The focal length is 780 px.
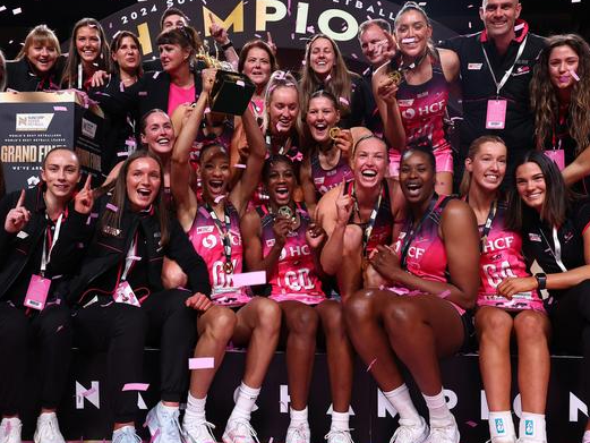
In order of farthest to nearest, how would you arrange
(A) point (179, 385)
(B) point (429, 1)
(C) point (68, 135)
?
1. (B) point (429, 1)
2. (C) point (68, 135)
3. (A) point (179, 385)

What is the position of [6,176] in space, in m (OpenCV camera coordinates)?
(-1.27, -0.20, 3.39)

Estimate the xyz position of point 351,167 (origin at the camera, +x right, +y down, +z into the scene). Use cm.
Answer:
(25, -24, 339)

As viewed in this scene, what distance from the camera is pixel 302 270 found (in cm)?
309

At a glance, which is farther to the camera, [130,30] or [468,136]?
[130,30]

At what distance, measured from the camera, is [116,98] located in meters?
3.78

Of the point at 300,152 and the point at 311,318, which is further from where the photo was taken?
the point at 300,152

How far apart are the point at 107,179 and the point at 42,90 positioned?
677 millimetres

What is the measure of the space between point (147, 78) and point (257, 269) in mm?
1271

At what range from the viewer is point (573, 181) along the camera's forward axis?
3270 millimetres

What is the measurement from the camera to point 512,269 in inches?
115

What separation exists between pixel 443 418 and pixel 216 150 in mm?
1359

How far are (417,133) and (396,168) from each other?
204 millimetres

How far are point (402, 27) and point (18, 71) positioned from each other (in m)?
1.92

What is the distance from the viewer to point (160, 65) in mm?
4382

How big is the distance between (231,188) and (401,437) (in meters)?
1.26

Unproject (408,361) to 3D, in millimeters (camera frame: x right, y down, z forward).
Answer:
(389, 482, 2695)

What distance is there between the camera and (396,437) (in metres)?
2.75

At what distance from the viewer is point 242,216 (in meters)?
3.20

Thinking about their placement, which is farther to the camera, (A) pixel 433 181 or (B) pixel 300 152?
(B) pixel 300 152

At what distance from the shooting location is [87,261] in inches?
117

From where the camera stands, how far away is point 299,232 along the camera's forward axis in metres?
3.12

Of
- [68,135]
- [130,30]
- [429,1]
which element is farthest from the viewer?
[429,1]
